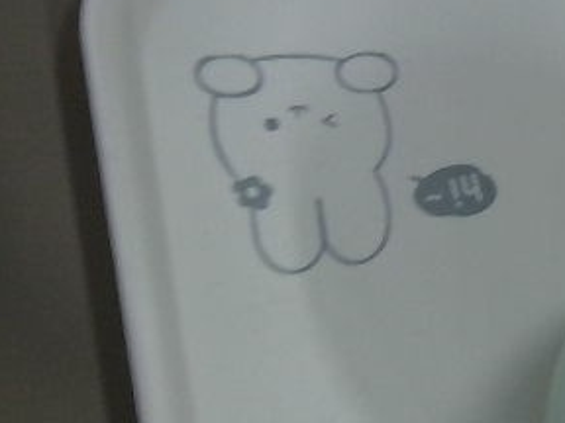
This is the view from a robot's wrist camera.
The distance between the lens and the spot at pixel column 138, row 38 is 0.266m.
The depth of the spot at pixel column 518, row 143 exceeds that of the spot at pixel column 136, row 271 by 0.041m.
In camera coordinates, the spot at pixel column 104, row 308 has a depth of 0.260m.
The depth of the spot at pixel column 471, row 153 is 0.297m.
